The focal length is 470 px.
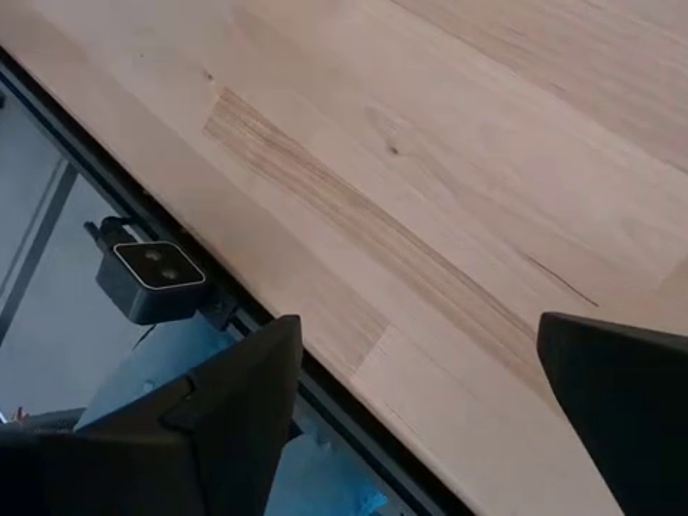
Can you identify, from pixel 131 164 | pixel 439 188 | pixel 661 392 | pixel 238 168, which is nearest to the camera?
pixel 661 392

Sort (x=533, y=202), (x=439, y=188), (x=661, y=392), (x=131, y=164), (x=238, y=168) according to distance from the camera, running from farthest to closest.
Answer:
(x=131, y=164), (x=238, y=168), (x=439, y=188), (x=533, y=202), (x=661, y=392)

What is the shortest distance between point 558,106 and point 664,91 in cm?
4.4

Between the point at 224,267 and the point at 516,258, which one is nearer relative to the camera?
the point at 516,258

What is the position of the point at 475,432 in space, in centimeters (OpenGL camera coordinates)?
(6.8, -8.9, -23.4)

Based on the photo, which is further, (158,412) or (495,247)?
(495,247)

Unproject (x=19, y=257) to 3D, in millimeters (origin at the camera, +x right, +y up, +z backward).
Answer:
(-1142, 3, -1733)

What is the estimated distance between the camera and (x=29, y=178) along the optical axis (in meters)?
1.676

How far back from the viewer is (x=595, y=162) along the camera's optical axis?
0.204m

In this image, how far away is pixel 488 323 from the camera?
230 mm

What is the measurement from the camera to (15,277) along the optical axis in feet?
5.754

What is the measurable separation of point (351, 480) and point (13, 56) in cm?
45.2

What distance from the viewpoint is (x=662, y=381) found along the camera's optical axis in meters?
0.064

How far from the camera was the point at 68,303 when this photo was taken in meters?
1.611

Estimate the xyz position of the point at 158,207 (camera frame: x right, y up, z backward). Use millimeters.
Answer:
(-133, 37, -348)

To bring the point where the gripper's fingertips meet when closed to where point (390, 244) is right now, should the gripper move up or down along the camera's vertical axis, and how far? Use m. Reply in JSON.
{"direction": "up", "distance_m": 0.026}

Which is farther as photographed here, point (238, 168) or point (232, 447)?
point (238, 168)

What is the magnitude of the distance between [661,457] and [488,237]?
171 millimetres

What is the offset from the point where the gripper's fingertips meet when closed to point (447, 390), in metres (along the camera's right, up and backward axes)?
(0.035, -0.051, -0.133)

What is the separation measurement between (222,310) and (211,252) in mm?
41

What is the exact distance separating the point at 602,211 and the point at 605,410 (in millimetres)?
153

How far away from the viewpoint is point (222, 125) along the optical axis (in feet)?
1.022

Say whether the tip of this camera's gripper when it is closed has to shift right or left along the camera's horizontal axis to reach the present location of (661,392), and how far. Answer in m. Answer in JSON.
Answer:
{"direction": "right", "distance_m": 0.026}

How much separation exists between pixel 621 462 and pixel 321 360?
0.215 metres

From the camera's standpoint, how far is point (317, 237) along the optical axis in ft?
0.913

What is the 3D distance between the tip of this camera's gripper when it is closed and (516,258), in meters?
0.133

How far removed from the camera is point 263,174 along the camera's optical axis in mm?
296
